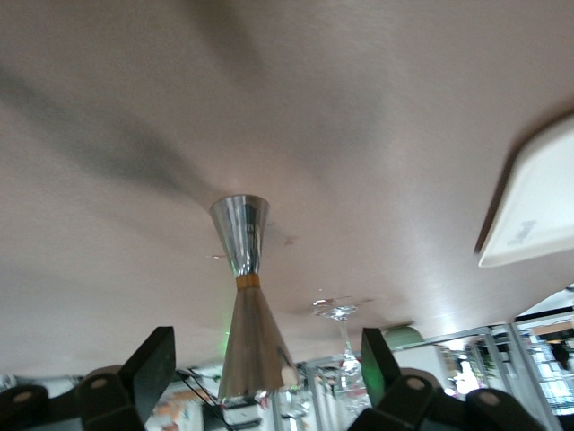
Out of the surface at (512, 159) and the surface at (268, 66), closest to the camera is the surface at (268, 66).
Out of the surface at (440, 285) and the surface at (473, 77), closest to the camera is the surface at (473, 77).
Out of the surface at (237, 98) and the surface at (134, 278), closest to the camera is the surface at (237, 98).
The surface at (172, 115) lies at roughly 15 cm from the camera.
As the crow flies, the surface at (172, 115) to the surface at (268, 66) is 5 cm.
